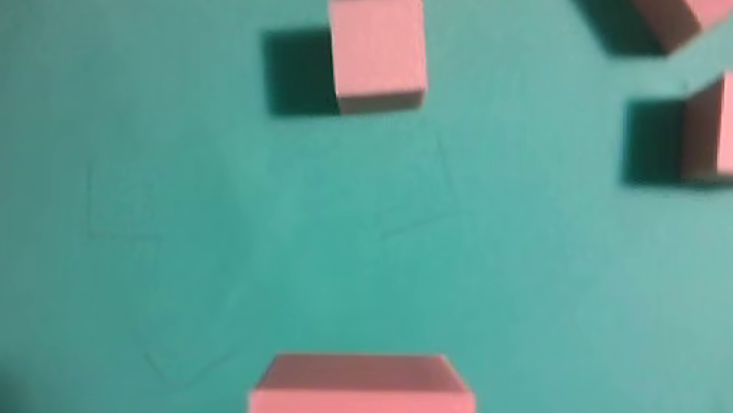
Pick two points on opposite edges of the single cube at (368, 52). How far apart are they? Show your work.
True span ≈ 3.0 cm
Edges: (331, 55), (425, 48)
Apparent span = √((425 - 331)² + (55 - 48)²) = 94 px
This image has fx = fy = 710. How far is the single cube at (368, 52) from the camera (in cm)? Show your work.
Depth = focal length · true span / apparent span = 710 · 3.0 / 94 = 22.7 cm
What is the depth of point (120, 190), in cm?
26.3
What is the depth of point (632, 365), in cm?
26.2
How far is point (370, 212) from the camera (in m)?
0.26
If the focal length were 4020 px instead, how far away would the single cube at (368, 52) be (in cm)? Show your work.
Depth = focal length · true span / apparent span = 4020 · 3.0 / 94 = 128.3 cm
